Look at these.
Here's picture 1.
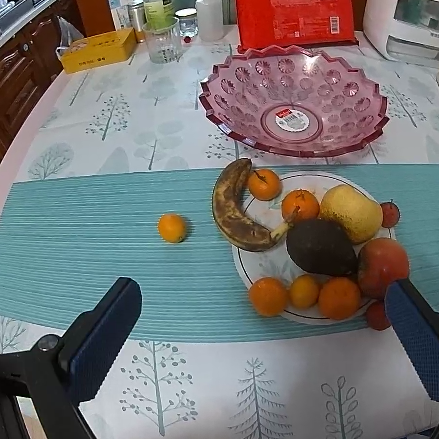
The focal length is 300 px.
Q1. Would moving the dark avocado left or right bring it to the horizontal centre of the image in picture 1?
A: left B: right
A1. A: left

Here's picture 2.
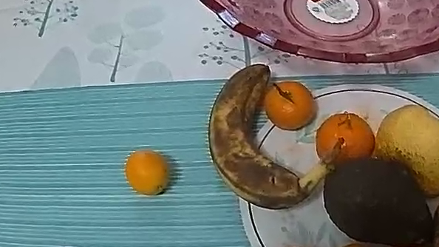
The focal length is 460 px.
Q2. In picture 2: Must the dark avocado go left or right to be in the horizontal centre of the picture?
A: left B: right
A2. A: left

